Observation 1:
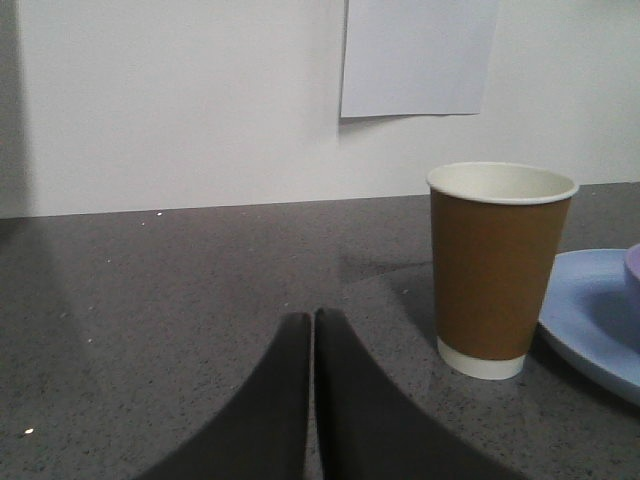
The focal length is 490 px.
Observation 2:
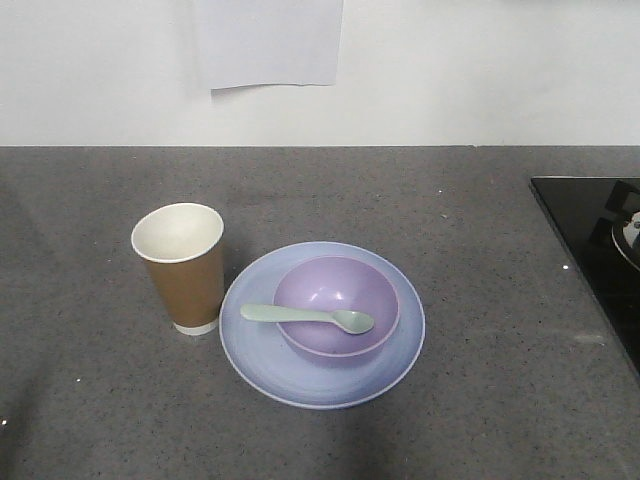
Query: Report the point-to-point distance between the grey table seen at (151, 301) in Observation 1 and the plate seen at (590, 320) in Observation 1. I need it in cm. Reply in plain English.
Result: The straight-line distance between the grey table seen at (151, 301) in Observation 1 and the plate seen at (590, 320) in Observation 1 is 33.9 cm.
